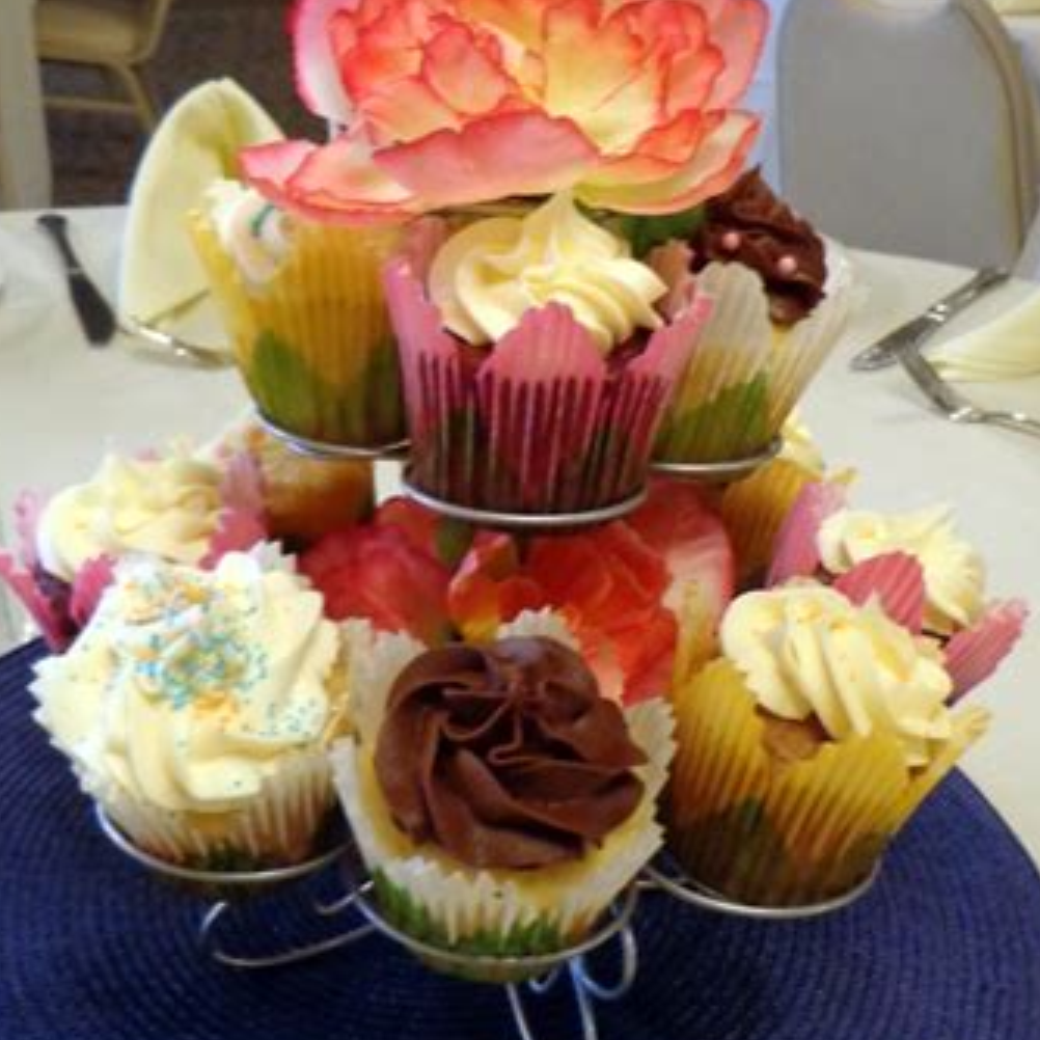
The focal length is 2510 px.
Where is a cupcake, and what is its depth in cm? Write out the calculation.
Location: (496, 792)
Endpoints: (437, 649), (562, 948)
Span in the image = √((562 − 437)² + (948 − 649)²) = 324 px
Real span ≈ 8.2 cm
Depth = focal length × real span ÷ span in the image = 2510 × 8.2 ÷ 324 = 63.5 cm
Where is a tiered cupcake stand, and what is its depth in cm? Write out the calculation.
Location: (359, 892)
Endpoints: (421, 960), (652, 468)
Span in the image = √((652 − 421)² + (960 − 468)²) = 544 px
Real span ≈ 16.1 cm
Depth = focal length × real span ÷ span in the image = 2510 × 16.1 ÷ 544 = 74.3 cm
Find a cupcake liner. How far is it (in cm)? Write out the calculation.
Location: (471, 892)
Endpoints: (331, 751), (611, 901)
Span in the image = √((611 − 331)² + (901 − 751)²) = 318 px
Real span ≈ 8.3 cm
Depth = focal length × real span ÷ span in the image = 2510 × 8.3 ÷ 318 = 65.5 cm
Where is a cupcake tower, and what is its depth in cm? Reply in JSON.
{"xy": [521, 437], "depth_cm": 66.1}
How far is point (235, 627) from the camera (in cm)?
68.6
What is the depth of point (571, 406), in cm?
65.8
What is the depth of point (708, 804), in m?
0.707
